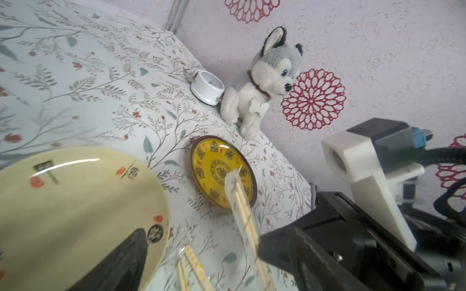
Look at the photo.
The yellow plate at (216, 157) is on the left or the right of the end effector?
left

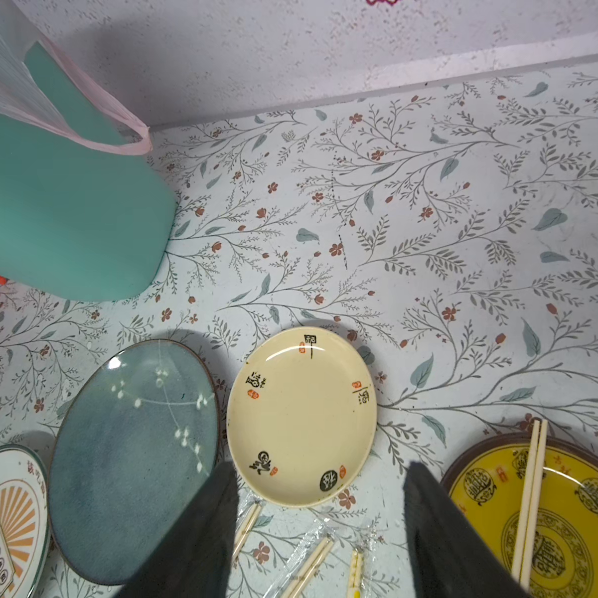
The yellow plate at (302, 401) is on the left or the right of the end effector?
left

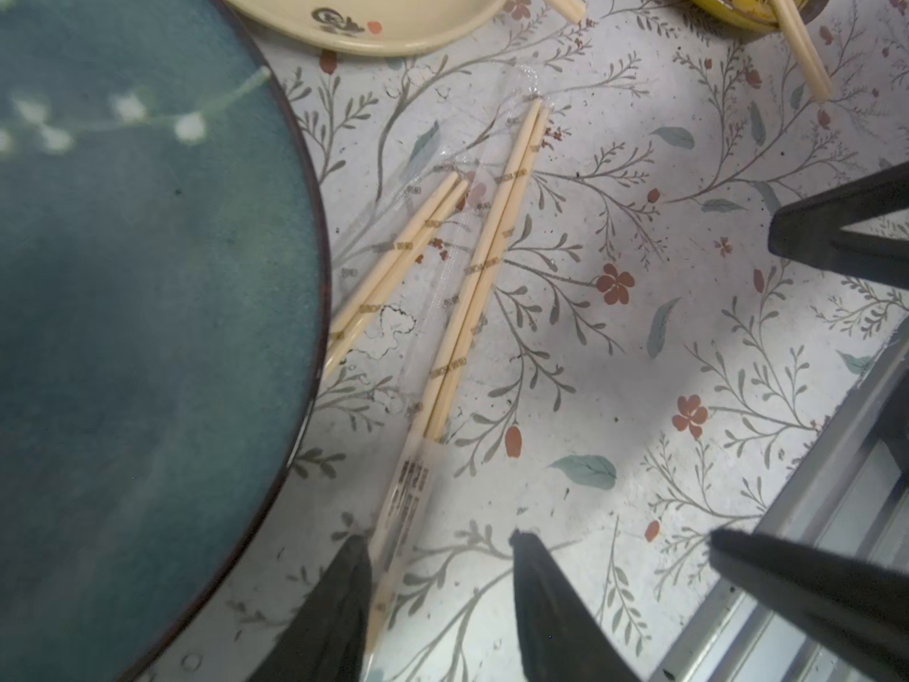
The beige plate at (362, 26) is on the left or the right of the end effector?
left

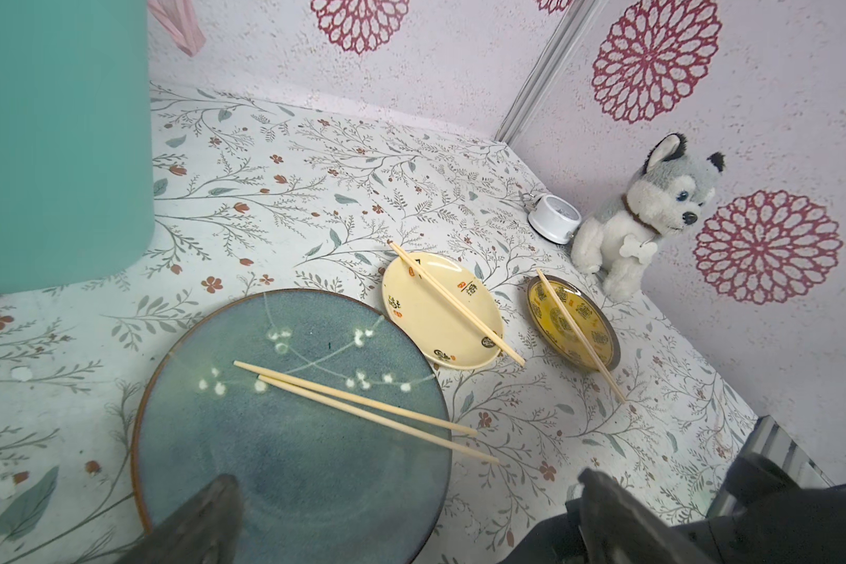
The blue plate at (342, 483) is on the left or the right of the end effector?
left

